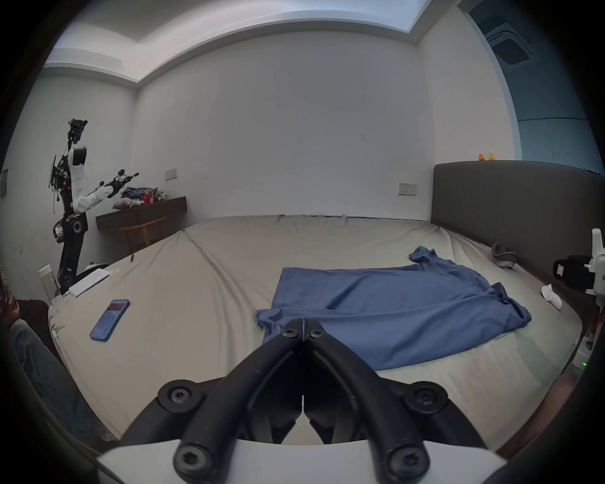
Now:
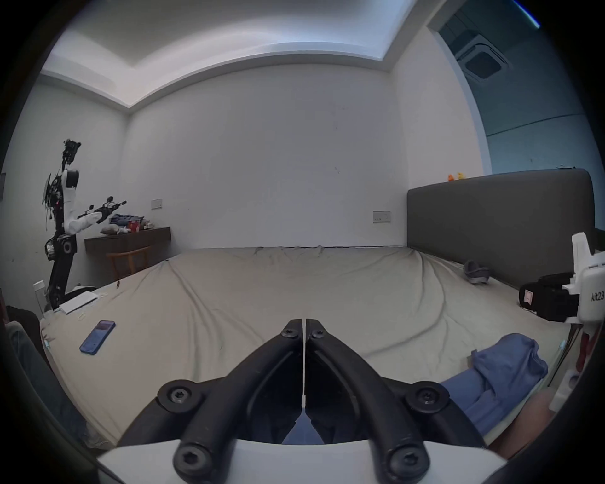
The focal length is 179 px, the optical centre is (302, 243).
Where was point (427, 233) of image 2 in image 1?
[453, 211]
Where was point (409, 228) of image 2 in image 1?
[434, 204]
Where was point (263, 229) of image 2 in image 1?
[285, 197]
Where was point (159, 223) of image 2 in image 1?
[174, 193]
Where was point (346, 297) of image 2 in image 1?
[382, 269]
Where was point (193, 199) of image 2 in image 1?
[209, 167]
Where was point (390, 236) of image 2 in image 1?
[415, 209]
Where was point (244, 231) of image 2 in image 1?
[264, 198]
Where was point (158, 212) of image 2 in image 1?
[173, 182]
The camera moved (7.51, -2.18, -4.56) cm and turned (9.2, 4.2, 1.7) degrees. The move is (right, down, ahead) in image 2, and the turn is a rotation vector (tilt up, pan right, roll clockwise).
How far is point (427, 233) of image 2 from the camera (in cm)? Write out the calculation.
Match in image 1: (453, 211)
Lens distortion: too large to triangulate
Estimated depth: about 113.1 cm
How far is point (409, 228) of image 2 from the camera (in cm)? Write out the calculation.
Match in image 1: (434, 204)
Lens distortion: too large to triangulate
Estimated depth: about 139.1 cm
